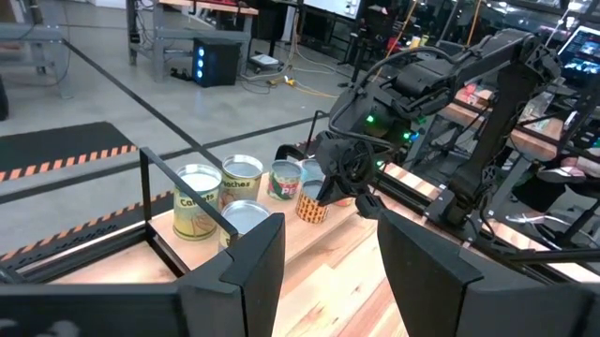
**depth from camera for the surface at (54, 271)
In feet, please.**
Looks like 1.4 feet.

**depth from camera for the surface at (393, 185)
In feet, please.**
Looks like 2.7 feet.

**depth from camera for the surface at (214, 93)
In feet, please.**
Looks like 11.5 feet.

